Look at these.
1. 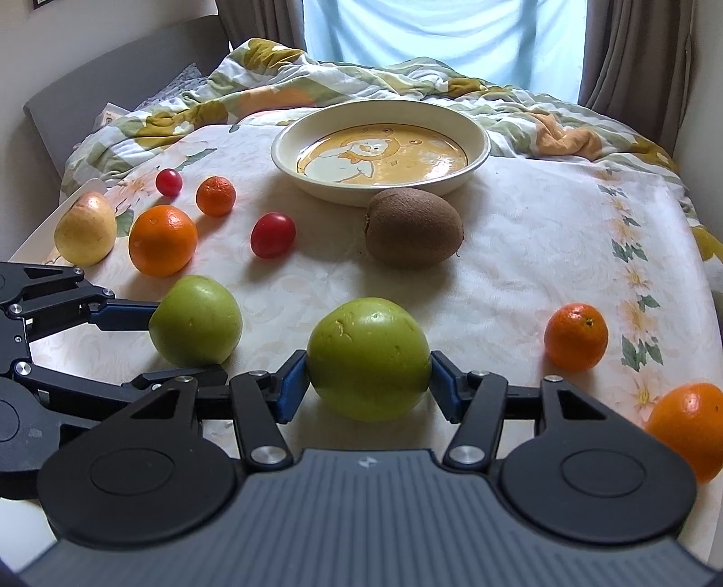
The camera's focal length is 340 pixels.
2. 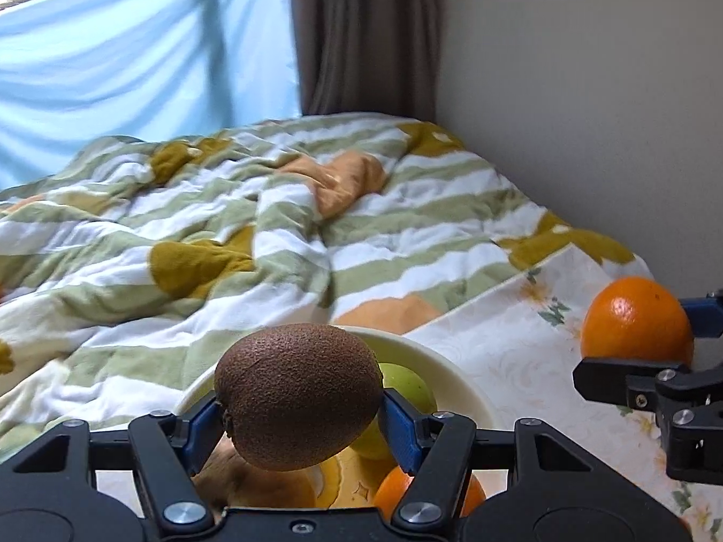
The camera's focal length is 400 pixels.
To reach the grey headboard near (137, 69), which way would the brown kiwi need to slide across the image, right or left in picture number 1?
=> left
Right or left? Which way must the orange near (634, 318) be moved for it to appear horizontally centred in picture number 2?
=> left
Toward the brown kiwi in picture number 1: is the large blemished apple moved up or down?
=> up
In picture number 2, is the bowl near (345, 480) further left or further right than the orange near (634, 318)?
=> left
